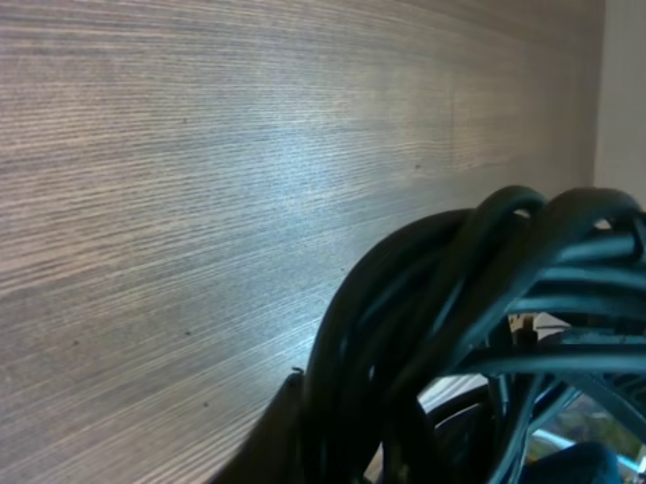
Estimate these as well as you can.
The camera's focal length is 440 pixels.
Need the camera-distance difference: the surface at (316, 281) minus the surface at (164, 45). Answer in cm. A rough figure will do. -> 10 cm.
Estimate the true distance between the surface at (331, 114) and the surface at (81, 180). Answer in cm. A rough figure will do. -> 17 cm.
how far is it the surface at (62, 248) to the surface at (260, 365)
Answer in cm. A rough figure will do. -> 14 cm.
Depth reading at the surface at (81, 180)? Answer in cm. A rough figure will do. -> 21 cm.
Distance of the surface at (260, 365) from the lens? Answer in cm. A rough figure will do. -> 30 cm.
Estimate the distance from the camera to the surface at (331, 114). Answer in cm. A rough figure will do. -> 32 cm.
